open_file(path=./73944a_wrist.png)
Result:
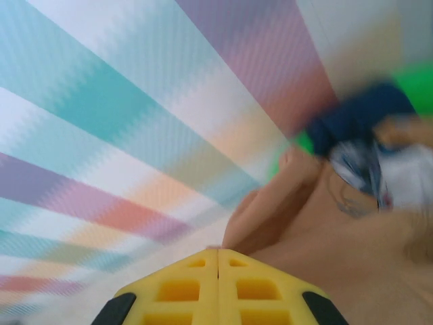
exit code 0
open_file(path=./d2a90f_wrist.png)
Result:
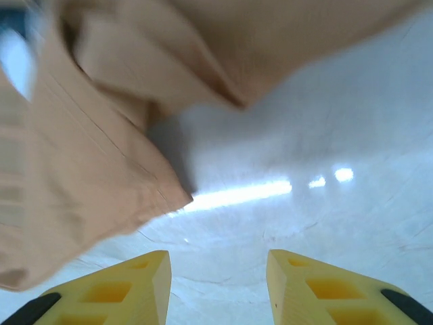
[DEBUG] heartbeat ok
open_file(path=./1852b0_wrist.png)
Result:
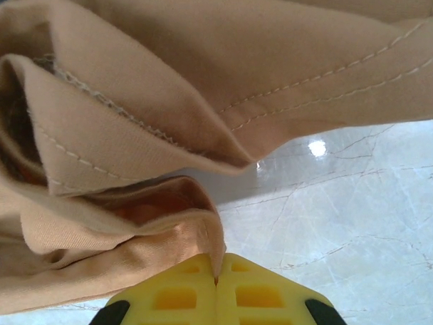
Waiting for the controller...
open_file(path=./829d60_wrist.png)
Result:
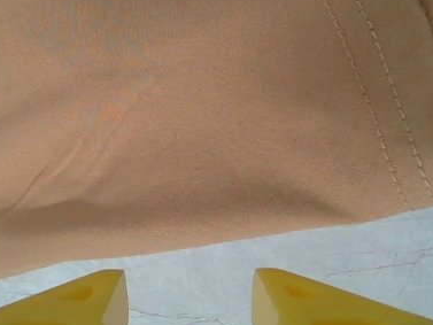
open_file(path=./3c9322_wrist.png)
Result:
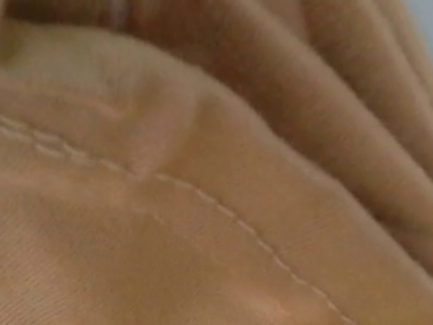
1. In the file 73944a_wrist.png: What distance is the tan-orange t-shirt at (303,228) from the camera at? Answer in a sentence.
By my estimate, the tan-orange t-shirt at (303,228) is 8.8 inches from the camera.
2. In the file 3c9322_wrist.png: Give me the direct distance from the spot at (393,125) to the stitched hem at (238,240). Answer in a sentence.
The distance separating the spot at (393,125) and the stitched hem at (238,240) is roughly 0.8 inches.
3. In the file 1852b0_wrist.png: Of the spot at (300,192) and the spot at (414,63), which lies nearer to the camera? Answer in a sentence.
Between the spot at (300,192) and the spot at (414,63), the one closer to the camera is the spot at (414,63).
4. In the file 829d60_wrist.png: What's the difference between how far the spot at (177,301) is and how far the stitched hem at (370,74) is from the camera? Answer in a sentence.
The depth of the spot at (177,301) minus the depth of the stitched hem at (370,74) comes out to 2.8 inches.
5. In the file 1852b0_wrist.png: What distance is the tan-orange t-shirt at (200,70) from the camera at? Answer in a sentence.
The tan-orange t-shirt at (200,70) appears at a camera distance of 2.7 inches.
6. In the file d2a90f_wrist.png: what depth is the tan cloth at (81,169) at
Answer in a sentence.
Along the camera's viewing axis, the tan cloth at (81,169) is 4.7 inches out.
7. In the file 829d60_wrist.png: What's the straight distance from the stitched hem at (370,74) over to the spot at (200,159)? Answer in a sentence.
Going straight from the stitched hem at (370,74) to the spot at (200,159) covers 2.2 inches.
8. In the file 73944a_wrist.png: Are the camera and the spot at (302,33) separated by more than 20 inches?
nope
